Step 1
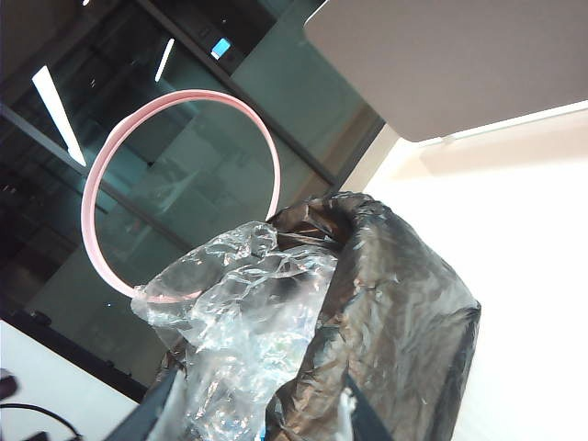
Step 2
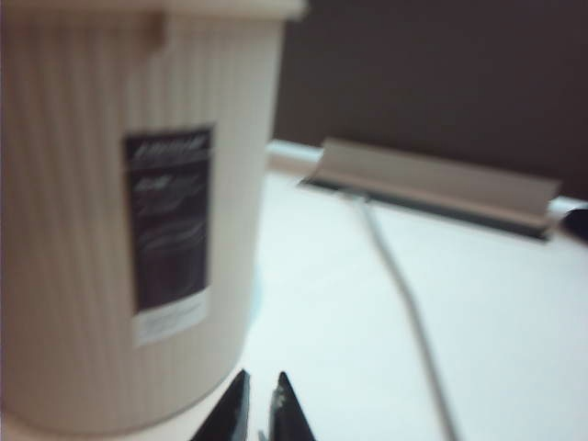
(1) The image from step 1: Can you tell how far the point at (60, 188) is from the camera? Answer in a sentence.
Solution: It's 2.89 metres away.
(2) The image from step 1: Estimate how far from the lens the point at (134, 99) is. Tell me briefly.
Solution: 3.12 metres or so.
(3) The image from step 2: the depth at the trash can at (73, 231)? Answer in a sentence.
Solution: I'd estimate 0.19 metres.
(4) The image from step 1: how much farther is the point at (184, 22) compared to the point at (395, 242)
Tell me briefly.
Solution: Around 2.81 metres deeper.
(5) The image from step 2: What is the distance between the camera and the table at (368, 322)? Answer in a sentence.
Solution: Its depth is about 0.38 metres.
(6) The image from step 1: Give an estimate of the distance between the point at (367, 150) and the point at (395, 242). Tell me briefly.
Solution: Roughly 3.14 metres.
